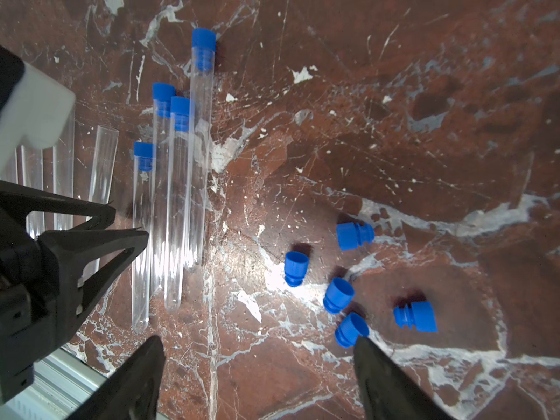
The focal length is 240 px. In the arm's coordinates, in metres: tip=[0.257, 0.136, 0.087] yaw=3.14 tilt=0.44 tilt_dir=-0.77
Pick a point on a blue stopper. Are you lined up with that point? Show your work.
Blue stopper: at (296, 264)
Going straight down, the gripper lands at: (290, 275)
Error right in the image ≈ 0.004 m
Error up in the image ≈ 0.008 m
Image right, in the arm's axes = (cos(yaw), sin(yaw)) = (cos(3.14), sin(3.14)) = (-1.000, 0.002)
Image up, in the arm's axes = (-sin(yaw), cos(yaw)) = (-0.002, -1.000)
Move = error right × image right + error up × image up = 0.004 × (-1.000, 0.002) + 0.008 × (-0.002, -1.000) = (-0.004, -0.008) m
New position = tip + move = (0.257, 0.136) + (-0.004, -0.008) = (0.253, 0.128) m
Length of the move = √((-0.004)² + (-0.008)²) = 0.009 m
Lined up (within 0.02 m)? 0.009 < 0.02, so yes
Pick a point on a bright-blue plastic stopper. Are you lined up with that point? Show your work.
Bright-blue plastic stopper: at (415, 315)
Going straight down, the gripper lands at: (290, 275)
Error right in the image ≈ 0.074 m
Error up in the image ≈ -0.013 m
Image right, in the arm's axes = (cos(yaw), sin(yaw)) = (cos(3.14), sin(3.14)) = (-1.000, 0.002)
Image up, in the arm's axes = (-sin(yaw), cos(yaw)) = (-0.002, -1.000)
Move = error right × image right + error up × image up = 0.074 × (-1.000, 0.002) + (-0.013) × (-0.002, -1.000) = (-0.074, 0.013) m
New position = tip + move = (0.257, 0.136) + (-0.074, 0.013) = (0.183, 0.149) m
Length of the move = √((-0.074)² + 0.013²) = 0.075 m
Lined up (within 0.02 m)? 0.075 ≥ 0.02, so no
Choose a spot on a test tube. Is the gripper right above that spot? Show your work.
Test tube: at (202, 35)
Going straight down, the gripper lands at: (290, 275)
Error right in the image ≈ -0.060 m
Error up in the image ≈ 0.144 m
Image right, in the arm's axes = (cos(yaw), sin(yaw)) = (cos(3.14), sin(3.14)) = (-1.000, 0.002)
Image up, in the arm's axes = (-sin(yaw), cos(yaw)) = (-0.002, -1.000)
Move = error right × image right + error up × image up = -0.060 × (-1.000, 0.002) + 0.144 × (-0.002, -1.000) = (0.060, -0.144) m
New position = tip + move = (0.257, 0.136) + (0.060, -0.144) = (0.317, -0.008) m
Length of the move = √(0.060² + (-0.144)²) = 0.156 m
Lined up (within 0.02 m)? 0.156 ≥ 0.02, so no
